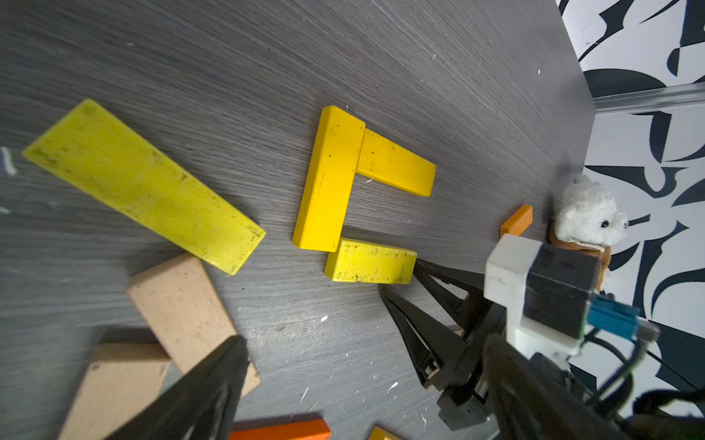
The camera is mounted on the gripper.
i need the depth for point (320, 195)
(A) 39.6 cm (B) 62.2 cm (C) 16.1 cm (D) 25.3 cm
(C) 16.1 cm
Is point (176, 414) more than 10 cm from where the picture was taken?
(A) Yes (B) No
(B) No
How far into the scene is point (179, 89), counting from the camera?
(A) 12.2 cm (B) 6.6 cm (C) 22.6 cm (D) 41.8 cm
(A) 12.2 cm
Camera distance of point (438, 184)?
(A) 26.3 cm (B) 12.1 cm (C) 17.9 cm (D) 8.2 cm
(A) 26.3 cm
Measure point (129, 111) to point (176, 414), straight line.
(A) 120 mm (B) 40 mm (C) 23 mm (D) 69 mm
(A) 120 mm
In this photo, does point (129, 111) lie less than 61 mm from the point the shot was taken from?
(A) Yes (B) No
(B) No
